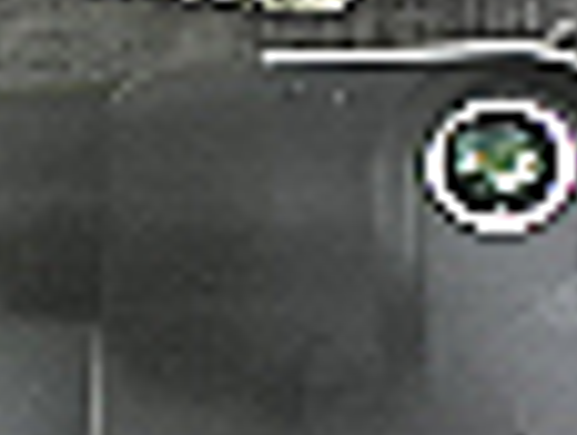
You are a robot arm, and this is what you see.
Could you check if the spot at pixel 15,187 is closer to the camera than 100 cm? yes
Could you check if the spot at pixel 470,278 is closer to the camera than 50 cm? yes
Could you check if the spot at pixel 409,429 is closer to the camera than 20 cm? no
